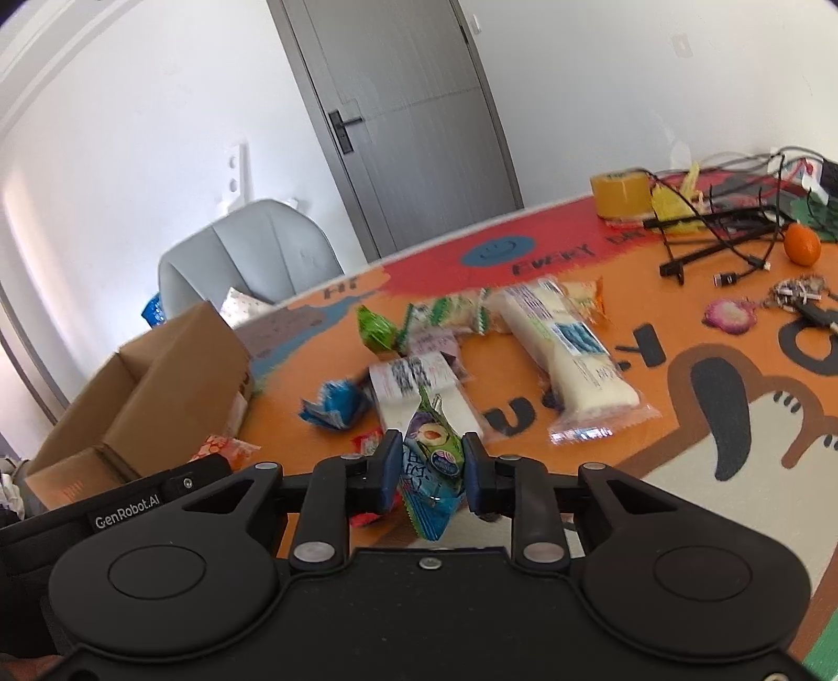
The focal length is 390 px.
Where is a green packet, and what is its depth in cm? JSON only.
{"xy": [376, 328], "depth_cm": 32.7}
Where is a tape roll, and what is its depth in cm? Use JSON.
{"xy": [621, 194], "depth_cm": 42.4}
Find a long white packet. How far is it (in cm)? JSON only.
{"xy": [566, 346], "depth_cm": 21.1}
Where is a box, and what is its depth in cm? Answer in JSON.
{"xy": [142, 398], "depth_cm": 21.7}
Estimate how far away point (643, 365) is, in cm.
23.0
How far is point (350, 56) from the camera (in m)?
1.486
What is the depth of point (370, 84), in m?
1.578
